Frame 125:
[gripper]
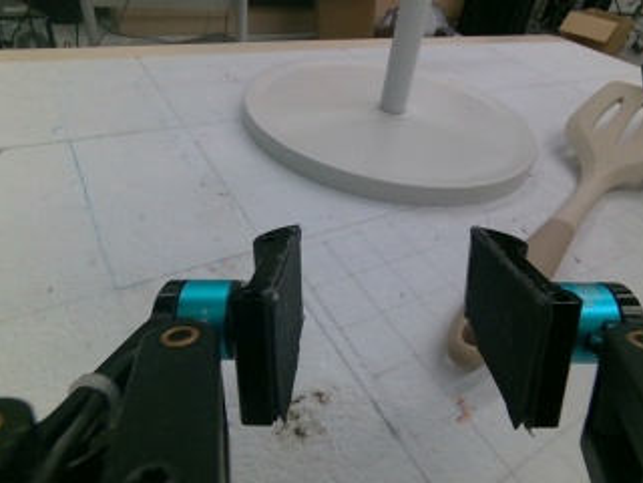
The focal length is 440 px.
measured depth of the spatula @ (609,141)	0.291 m
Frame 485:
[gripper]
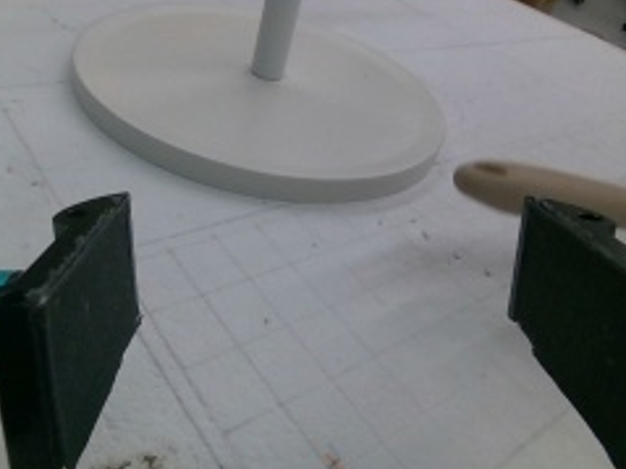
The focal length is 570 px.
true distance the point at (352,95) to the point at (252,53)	0.067 m
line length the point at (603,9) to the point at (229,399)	4.523 m
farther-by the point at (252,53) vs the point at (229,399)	0.171 m
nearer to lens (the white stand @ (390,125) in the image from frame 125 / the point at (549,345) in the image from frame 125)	the point at (549,345) in the image from frame 125
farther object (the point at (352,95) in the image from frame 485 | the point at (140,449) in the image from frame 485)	the point at (352,95) in the image from frame 485
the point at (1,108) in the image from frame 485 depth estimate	0.249 m
